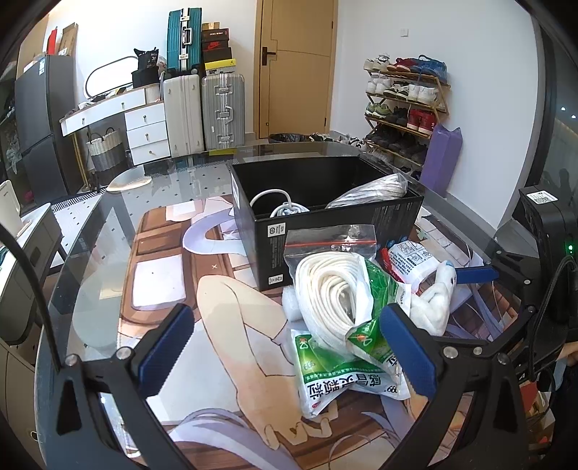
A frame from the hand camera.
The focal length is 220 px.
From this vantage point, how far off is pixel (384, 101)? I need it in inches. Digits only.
58.9
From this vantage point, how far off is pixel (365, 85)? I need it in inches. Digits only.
66.8
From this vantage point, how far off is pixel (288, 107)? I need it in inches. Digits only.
83.6
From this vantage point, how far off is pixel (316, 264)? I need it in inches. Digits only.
6.2
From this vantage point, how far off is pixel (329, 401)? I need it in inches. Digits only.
4.3
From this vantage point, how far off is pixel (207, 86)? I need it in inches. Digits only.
52.2
